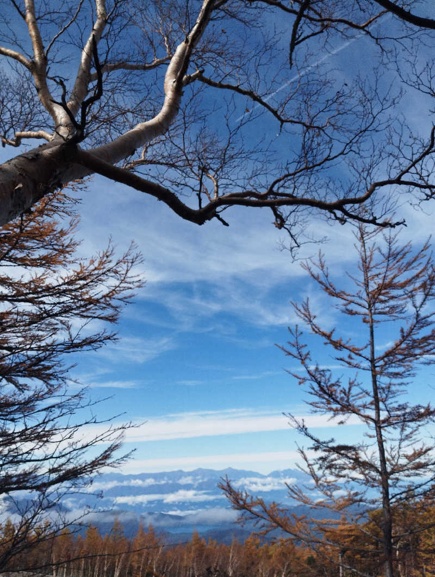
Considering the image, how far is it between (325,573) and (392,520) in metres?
1.83

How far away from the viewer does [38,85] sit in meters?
3.90

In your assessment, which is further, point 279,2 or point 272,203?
point 279,2

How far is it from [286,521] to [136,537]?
162 ft

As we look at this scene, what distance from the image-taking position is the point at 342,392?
28.4ft

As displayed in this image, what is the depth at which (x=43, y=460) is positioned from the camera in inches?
145

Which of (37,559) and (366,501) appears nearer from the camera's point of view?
(37,559)

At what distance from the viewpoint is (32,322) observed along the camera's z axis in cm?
491

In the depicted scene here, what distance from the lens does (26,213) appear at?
8.93 feet

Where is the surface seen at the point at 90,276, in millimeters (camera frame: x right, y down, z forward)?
(-2184, -215, 6203)

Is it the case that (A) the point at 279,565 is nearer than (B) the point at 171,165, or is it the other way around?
(B) the point at 171,165

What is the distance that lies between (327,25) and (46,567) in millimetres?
6715

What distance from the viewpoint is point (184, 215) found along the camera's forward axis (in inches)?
126

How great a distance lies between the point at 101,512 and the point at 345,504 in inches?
278

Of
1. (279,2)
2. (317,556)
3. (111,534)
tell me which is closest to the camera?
(279,2)

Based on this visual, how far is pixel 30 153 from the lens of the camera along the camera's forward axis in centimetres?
249

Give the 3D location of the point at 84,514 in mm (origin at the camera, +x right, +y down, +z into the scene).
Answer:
(-1341, 2278, 3623)

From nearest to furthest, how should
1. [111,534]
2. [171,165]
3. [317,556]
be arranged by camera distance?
1. [171,165]
2. [317,556]
3. [111,534]

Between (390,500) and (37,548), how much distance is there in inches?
271

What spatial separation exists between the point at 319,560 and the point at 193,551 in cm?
4037

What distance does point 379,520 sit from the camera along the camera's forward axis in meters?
7.41

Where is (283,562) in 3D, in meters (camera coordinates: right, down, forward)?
(6.13, 25.64, 33.75)

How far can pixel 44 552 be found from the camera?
3.54 metres
